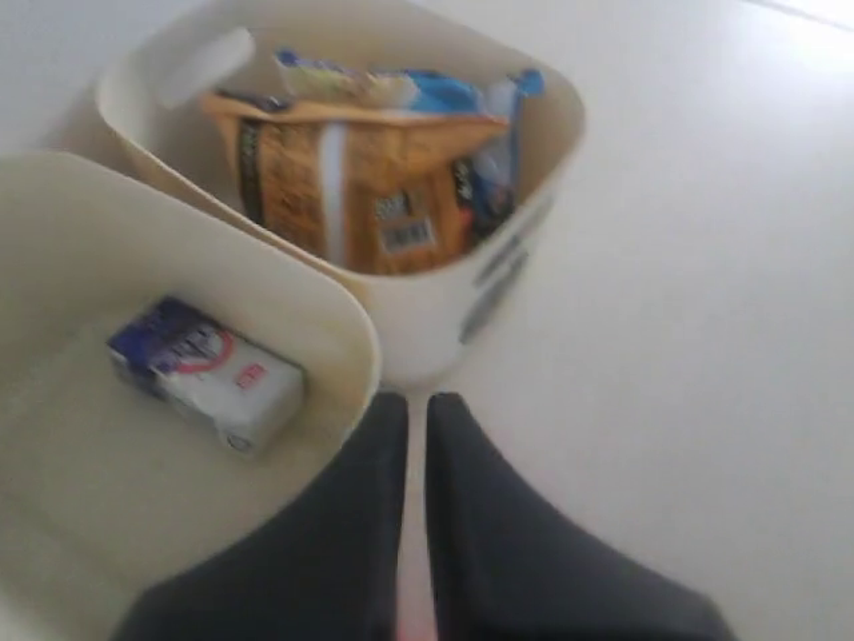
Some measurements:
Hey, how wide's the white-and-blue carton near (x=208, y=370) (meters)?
0.051 meters

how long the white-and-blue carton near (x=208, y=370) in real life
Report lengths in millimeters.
109 millimeters

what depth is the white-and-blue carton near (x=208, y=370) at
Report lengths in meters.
0.365 meters

